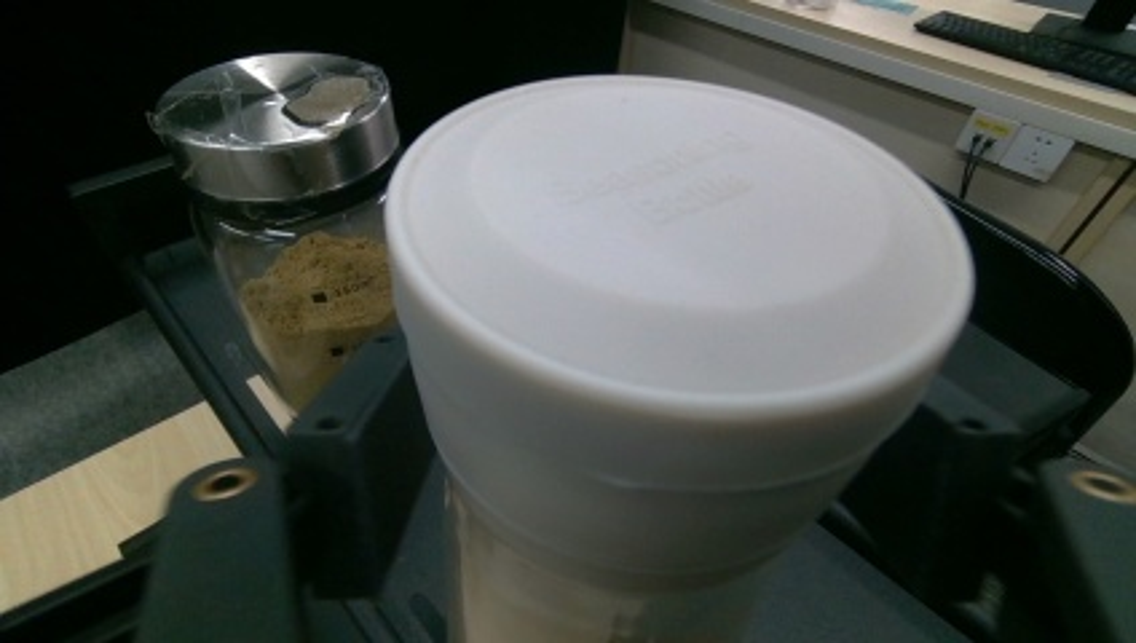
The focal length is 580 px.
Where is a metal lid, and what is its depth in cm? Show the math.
Pixel: (274, 127)
Edges: (170, 149), (390, 103)
Apparent span = √((390 - 170)² + (149 - 103)²) = 225 px
Actual span ≈ 5.5 cm
Distance from the camera = focal length · actual span / apparent span = 580 · 5.5 / 225 = 14.2 cm
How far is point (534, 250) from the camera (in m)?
0.059
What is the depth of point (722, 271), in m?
0.058
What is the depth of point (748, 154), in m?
0.073
